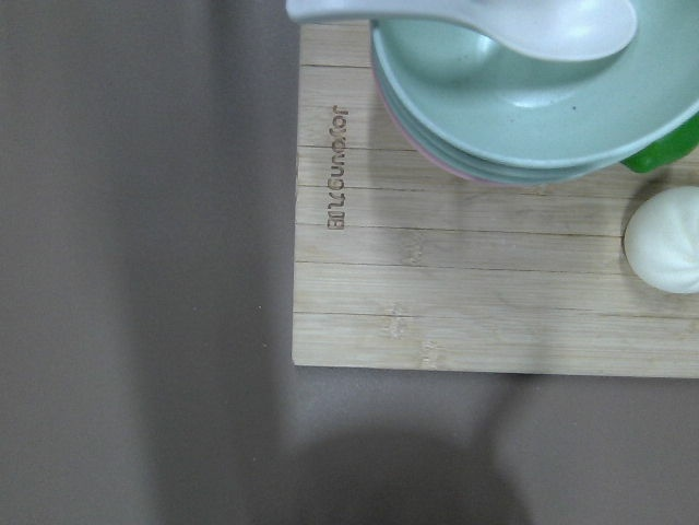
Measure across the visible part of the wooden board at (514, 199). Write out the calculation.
Physical size ~ 20.2 cm
Opposite edges: (297, 193), (639, 203)
Apparent size = sqrt((639 - 297)**2 + (203 - 193)**2) = 342 px
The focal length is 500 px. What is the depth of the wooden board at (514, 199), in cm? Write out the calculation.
Depth = focal length * physical size / apparent size = 500 * 20.2 / 342 = 29.5 cm
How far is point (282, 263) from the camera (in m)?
0.317
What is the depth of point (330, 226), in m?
0.298
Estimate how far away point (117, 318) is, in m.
0.321
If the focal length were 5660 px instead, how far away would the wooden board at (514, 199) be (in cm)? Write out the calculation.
Depth = focal length * physical size / apparent size = 5660 * 20.2 / 342 = 334.3 cm
